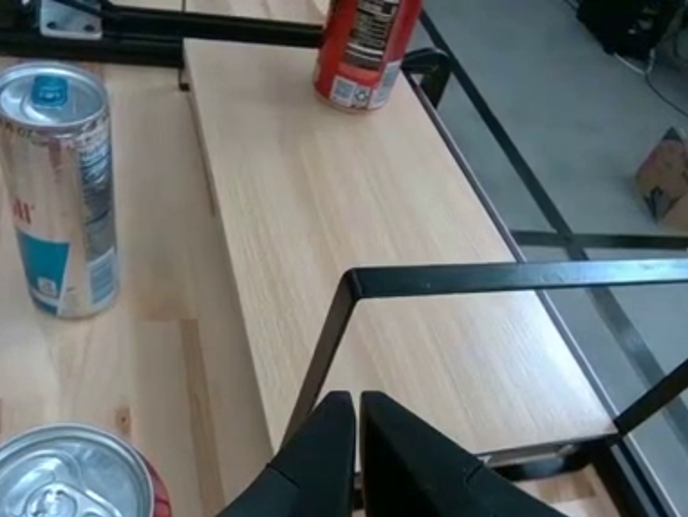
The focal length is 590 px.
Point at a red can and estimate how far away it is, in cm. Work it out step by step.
Pixel: (360, 51)
Edge pixels: (323, 41), (401, 59)
Size in pixels = √((401 − 323)² + (59 − 41)²) = 80 px
Actual size ≈ 6.2 cm
Depth = focal length × actual size / size in pixels = 590 × 6.2 / 80 = 45.7 cm
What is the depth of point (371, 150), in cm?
44.7
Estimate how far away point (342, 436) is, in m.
0.08
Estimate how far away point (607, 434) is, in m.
0.32
